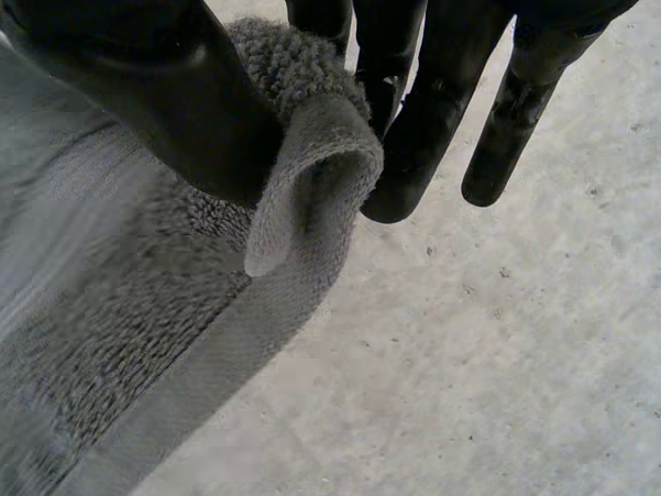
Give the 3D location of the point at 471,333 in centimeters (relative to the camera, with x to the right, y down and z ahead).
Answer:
(18.5, 11.3, 57.2)

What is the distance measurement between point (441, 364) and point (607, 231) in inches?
11.34

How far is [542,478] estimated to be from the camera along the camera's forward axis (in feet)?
1.833

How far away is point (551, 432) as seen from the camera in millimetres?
565

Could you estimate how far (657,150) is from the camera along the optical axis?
582 millimetres

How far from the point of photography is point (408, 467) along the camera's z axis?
1.788 ft

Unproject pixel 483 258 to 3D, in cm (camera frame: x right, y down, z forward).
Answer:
(20.4, 1.5, 58.0)

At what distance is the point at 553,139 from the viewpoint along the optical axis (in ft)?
1.913

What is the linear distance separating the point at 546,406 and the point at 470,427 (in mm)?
106

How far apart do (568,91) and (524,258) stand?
0.233 meters

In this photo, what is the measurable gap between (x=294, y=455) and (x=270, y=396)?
0.078 metres

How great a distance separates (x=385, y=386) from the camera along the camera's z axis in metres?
0.556

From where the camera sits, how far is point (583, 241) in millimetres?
582

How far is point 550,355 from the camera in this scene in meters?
0.573
